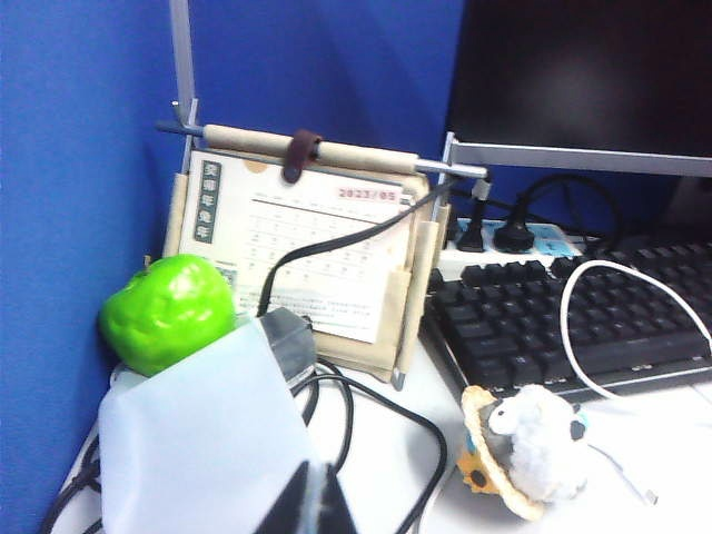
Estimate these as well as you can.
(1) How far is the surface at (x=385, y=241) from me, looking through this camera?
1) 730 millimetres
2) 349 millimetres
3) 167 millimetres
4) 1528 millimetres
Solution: 2
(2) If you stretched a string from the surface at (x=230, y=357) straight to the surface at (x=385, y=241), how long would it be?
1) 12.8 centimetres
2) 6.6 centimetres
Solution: 1
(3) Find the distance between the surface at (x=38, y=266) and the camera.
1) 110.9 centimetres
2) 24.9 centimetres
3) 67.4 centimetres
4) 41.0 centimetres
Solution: 2
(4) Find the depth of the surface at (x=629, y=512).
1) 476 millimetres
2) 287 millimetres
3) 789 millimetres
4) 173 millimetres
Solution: 2
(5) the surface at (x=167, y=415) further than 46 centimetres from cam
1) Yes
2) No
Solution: 2
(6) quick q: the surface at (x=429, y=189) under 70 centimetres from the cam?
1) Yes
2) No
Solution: 1
